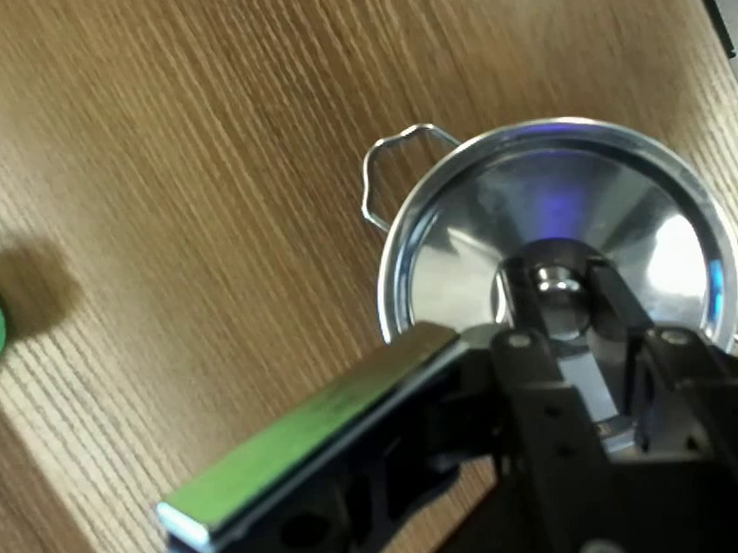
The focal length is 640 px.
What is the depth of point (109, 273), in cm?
23.1
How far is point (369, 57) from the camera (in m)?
0.217
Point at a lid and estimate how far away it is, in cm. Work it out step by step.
Position in the image: (566, 177)
Edges: (392, 227), (731, 236)
Size in pixels = √((731 - 392)² + (236 - 227)²) = 339 px
Physical size ≈ 9.8 cm
Distance from the camera = focal length · physical size / size in pixels = 640 · 9.8 / 339 = 18.5 cm
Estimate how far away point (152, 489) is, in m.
0.245
